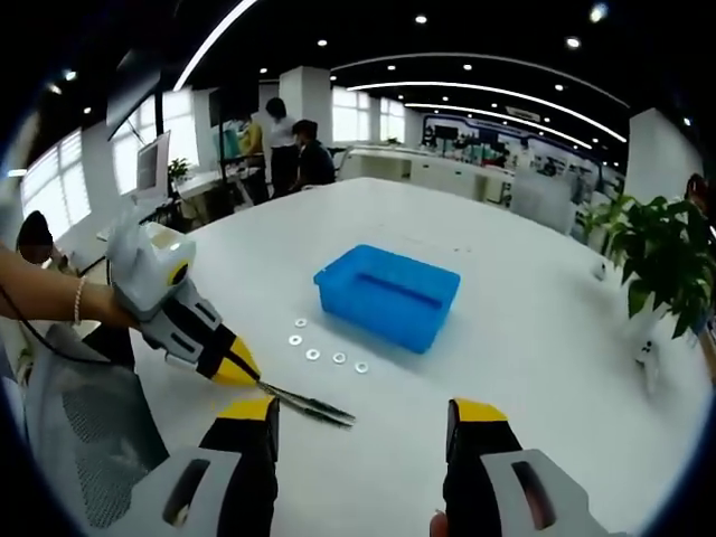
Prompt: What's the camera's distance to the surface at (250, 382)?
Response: 21.8 cm

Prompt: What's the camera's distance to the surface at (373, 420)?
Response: 19.9 cm

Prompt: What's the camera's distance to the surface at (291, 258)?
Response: 43.9 cm

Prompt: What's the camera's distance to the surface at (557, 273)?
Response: 42.8 cm

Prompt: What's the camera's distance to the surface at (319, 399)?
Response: 21.4 cm

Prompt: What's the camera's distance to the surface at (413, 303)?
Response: 33.3 cm

